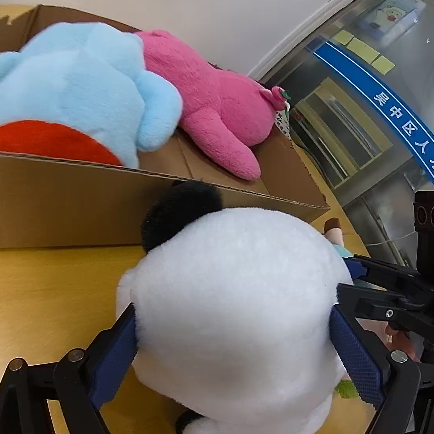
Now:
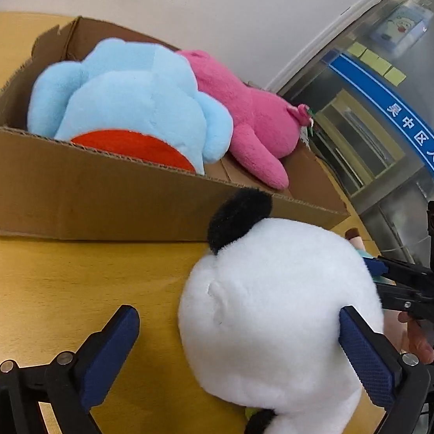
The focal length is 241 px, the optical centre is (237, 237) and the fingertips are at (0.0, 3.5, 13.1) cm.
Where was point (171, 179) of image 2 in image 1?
[82, 174]
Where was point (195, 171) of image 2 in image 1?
[118, 161]
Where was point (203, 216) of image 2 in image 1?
[135, 214]
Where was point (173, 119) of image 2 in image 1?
[92, 101]
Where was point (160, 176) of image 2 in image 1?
[66, 172]
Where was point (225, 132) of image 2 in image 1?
[170, 114]
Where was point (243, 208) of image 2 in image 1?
[176, 204]
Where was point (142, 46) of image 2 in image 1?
[84, 25]
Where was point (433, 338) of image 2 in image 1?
[420, 352]
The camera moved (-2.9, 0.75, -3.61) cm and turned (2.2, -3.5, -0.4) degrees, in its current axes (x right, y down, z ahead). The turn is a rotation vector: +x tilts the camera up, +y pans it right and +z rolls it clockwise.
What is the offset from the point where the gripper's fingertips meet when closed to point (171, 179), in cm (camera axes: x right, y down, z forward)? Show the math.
Same point in image 1: (82, 174)
Lens distortion: too large to triangulate
Depth by eye ≈ 13.2 cm
Right of the camera ≈ -3.8 cm
Down from the camera ≈ -3.3 cm
From the fingertips = (right, down, depth) - fingertips = (-3.8, -3.3, 13.2) - (0.0, 3.5, 13.1) = (-3.8, -6.8, 0.1) cm
Would the fingertips close on that exact spot? no
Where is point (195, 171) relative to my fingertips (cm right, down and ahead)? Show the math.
Same point in image 1: (118, 161)
Lens distortion: too large to triangulate
Depth by eye ≈ 16.3 cm
Right of the camera ≈ -3.0 cm
Down from the camera ≈ -4.6 cm
From the fingertips = (right, down, depth) - fingertips = (-3.0, -4.6, 16.3) - (0.0, 3.5, 13.1) = (-3.0, -8.1, 3.2) cm
Would the fingertips close on that exact spot? no
